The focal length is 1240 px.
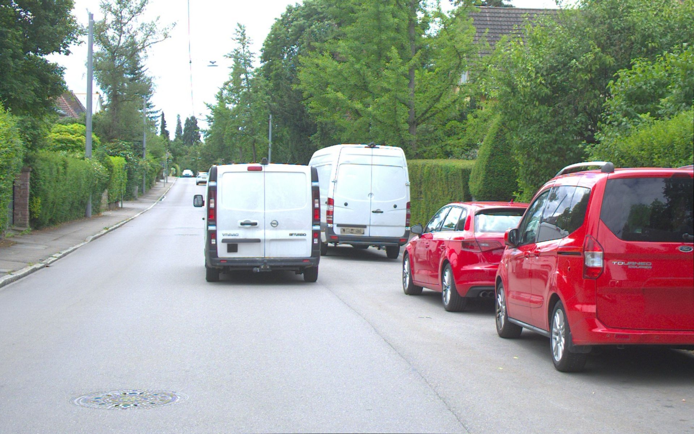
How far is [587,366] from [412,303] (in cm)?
679

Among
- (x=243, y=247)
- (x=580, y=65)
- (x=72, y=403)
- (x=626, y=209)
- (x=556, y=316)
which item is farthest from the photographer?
(x=580, y=65)

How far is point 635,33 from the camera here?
1012 inches

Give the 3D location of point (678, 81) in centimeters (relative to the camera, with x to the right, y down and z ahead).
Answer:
(537, -209, 1991)

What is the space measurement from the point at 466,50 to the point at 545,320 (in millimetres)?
35545

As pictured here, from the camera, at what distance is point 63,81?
39065 mm

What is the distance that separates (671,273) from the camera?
31.8ft

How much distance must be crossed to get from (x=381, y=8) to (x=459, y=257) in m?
33.9

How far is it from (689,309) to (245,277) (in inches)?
476

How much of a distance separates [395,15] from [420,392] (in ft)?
127

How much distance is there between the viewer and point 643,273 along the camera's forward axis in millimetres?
9708

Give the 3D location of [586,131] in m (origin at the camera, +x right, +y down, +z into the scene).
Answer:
(4.79, -1.59, 24.59)

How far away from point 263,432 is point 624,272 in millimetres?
3548

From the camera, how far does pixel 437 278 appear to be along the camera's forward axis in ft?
55.1

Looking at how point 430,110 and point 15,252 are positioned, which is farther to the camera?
point 430,110

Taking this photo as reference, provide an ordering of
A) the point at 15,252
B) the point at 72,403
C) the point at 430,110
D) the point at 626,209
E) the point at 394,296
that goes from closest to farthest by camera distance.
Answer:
1. the point at 72,403
2. the point at 626,209
3. the point at 394,296
4. the point at 15,252
5. the point at 430,110

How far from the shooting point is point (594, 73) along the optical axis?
960 inches

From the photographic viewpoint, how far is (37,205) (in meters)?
36.8

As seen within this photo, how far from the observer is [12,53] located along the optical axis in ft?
115

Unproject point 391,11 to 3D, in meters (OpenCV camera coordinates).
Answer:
(1.70, -7.25, 44.97)

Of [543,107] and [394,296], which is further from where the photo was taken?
[543,107]

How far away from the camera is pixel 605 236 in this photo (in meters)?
9.78
